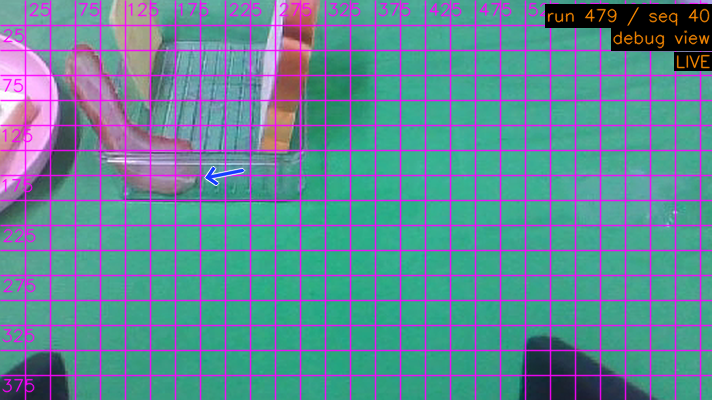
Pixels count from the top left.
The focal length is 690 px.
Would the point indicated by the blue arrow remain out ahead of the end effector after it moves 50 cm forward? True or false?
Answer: False.
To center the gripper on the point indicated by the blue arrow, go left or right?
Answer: left
